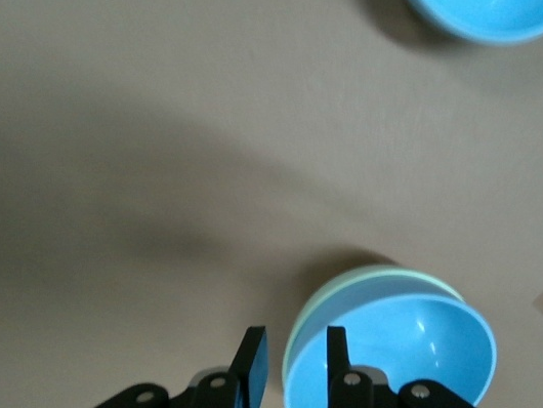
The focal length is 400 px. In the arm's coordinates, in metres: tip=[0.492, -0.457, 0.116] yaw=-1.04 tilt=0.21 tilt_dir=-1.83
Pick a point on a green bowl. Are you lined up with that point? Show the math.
Green bowl: at (325, 293)
Where the gripper would land: (281, 245)
Offset right in the picture ≈ 0.024 m
Offset up in the picture ≈ -0.015 m
Picture right, in the arm's axes = (cos(yaw), sin(yaw)) = (cos(-1.04), sin(-1.04)) = (0.506, -0.862)
Picture up, in the arm's axes = (-sin(yaw), cos(yaw)) = (0.862, 0.506)
Move = offset right · picture right + offset up · picture up = 0.024 · (0.506, -0.862) + (-0.015) · (0.862, 0.506) = (-0.001, -0.028) m
Target = tip + move = (0.492, -0.457) + (-0.001, -0.028) = (0.491, -0.485) m
Distance to move = √((-0.001)² + (-0.028)²) = 0.028 m
Lined up (within 0.02 m)? 0.028 ≥ 0.02, so no
